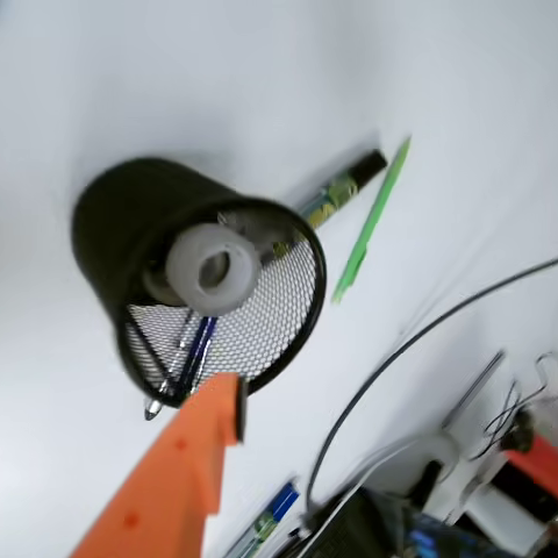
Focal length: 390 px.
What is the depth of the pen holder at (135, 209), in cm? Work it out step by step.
Physical span ≈ 8.1 cm
Edge pixels: (108, 314), (307, 223)
Span in the image = √((307 − 108)² + (314 − 223)²) = 219 px
Depth = focal length × physical span ÷ span in the image = 390 × 8.1 ÷ 219 = 14.4 cm
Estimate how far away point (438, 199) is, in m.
0.38
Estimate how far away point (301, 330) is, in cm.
19.2
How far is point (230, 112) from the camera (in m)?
0.23
